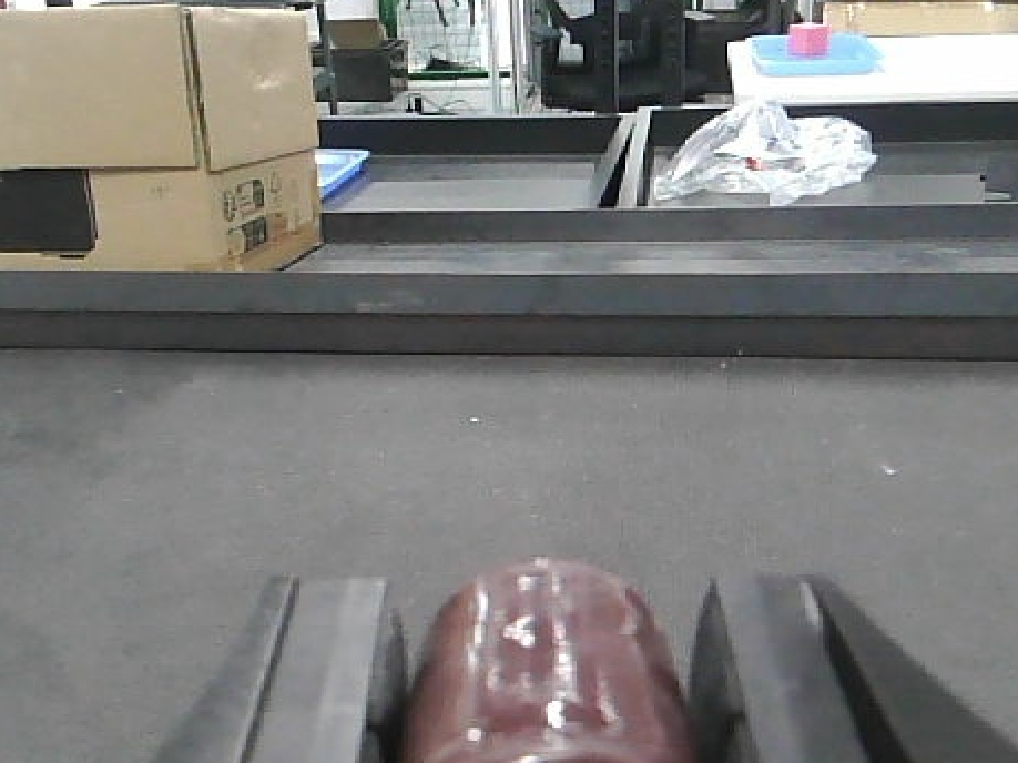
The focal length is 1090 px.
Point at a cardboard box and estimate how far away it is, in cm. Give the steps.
Pixel: (112, 138)
Edges: (78, 12), (78, 267)
Apparent size = 267 − 12 = 255 px
Physical size ≈ 21.3 cm
Depth = focal length × physical size / apparent size = 1090 × 21.3 / 255 = 91.0 cm
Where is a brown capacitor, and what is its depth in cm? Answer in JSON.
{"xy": [544, 721], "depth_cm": 8.8}
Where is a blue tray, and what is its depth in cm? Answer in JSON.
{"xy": [850, 52], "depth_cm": 194.3}
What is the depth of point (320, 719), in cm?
8.9
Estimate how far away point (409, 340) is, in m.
0.925
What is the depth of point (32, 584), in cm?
67.4
